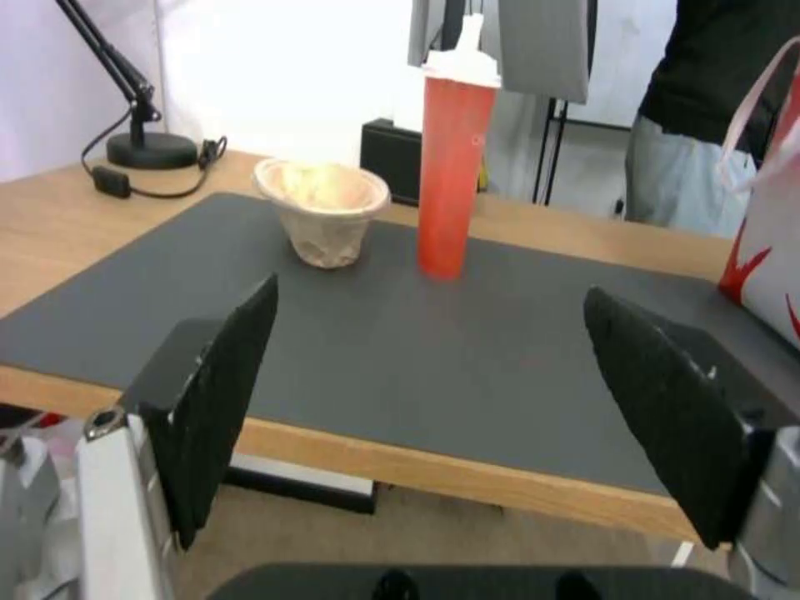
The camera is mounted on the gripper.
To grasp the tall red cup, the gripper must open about 63 mm.
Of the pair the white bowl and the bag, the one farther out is the bag.
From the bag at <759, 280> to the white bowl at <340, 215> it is 517 mm.
